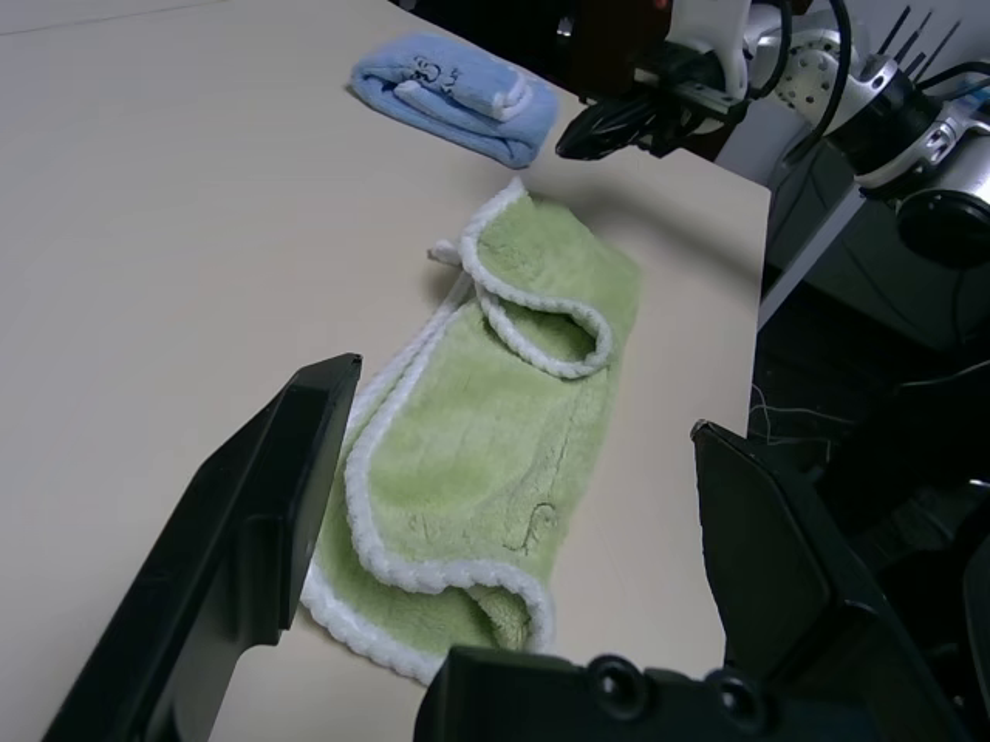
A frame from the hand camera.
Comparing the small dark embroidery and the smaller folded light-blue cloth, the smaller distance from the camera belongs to the small dark embroidery.
